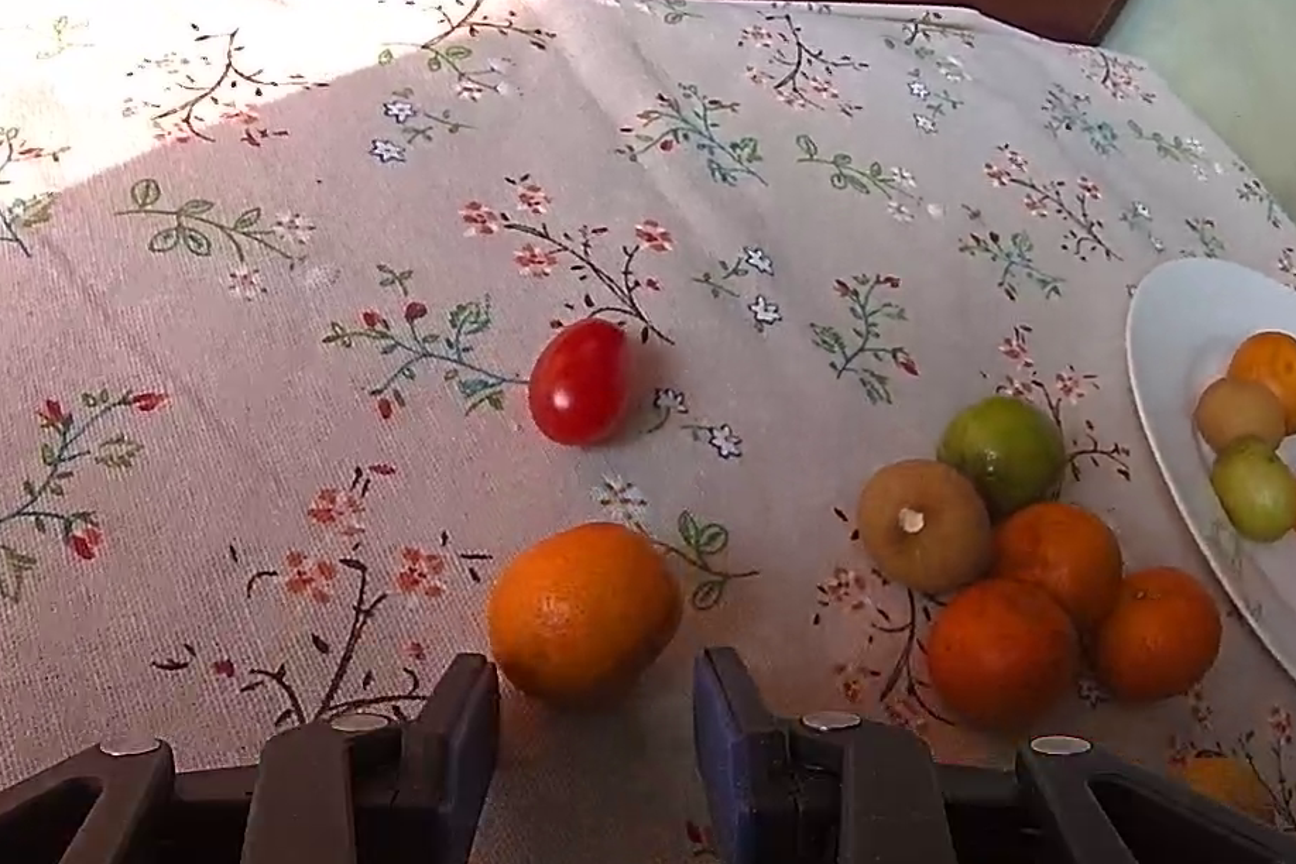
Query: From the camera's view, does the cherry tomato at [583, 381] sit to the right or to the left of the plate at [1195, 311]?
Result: left
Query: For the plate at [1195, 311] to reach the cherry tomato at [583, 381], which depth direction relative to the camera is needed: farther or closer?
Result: closer
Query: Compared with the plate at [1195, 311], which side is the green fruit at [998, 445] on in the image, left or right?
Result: left
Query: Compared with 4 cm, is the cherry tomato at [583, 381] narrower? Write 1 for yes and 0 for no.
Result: 1
